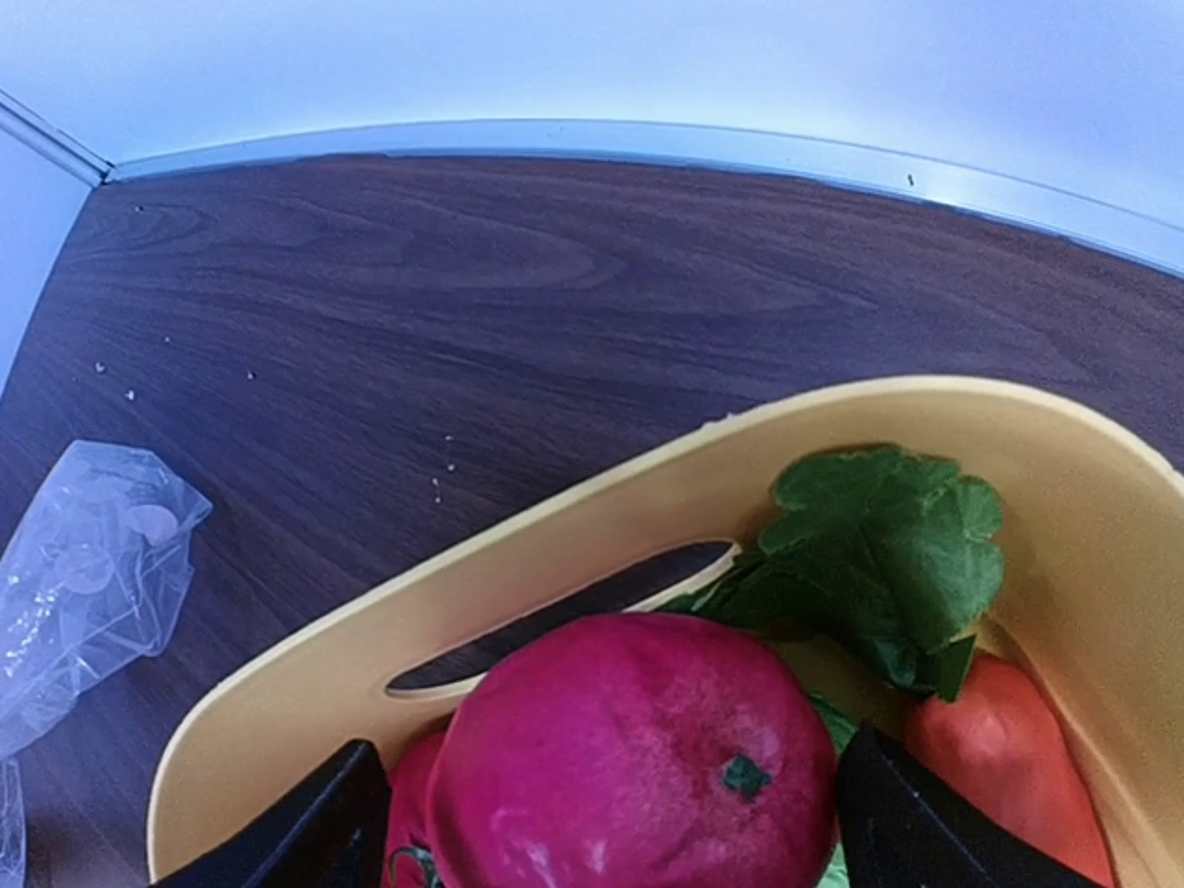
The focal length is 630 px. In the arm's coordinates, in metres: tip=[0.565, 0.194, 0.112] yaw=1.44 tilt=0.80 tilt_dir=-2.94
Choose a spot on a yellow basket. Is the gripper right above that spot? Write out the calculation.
Yellow basket: pixel (1086, 609)
Where the gripper would land: (611, 776)
Offset right in the image ≈ 0.085 m
Offset up in the image ≈ 0.020 m
Image right, in the arm's axes = (cos(yaw), sin(yaw)) = (cos(1.44), sin(1.44)) = (0.130, 0.991)
Image up, in the arm's axes = (-sin(yaw), cos(yaw)) = (-0.991, 0.130)
Move = offset right * image right + offset up * image up = 0.085 * (0.130, 0.991) + 0.020 * (-0.991, 0.130) = (-0.009, 0.087) m
New position = tip + move = (0.565, 0.194) + (-0.009, 0.087) = (0.556, 0.281) m
Length of the move = sqrt((-0.009)^2 + 0.087^2) = 0.087 m
Lined up (within 0.02 m)? 0.087 >= 0.02, so no
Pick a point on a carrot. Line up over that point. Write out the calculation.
Carrot: pixel (996, 744)
Where the gripper would land: (611, 776)
Offset right in the image ≈ 0.076 m
Offset up in the image ≈ -0.009 m (measured parallel to the ground, though from here the point appears above the landing spot)
Image right, in the arm's axes = (cos(yaw), sin(yaw)) = (cos(1.44), sin(1.44)) = (0.130, 0.991)
Image up, in the arm's axes = (-sin(yaw), cos(yaw)) = (-0.991, 0.130)
Move = offset right * image right + offset up * image up = 0.076 * (0.130, 0.991) + (-0.009) * (-0.991, 0.130) = (0.019, 0.074) m
New position = tip + move = (0.565, 0.194) + (0.019, 0.074) = (0.584, 0.268) m
Length of the move = sqrt(0.019^2 + 0.074^2) = 0.076 m
Already lined up (within 0.02 m)? 0.076 >= 0.02, so no
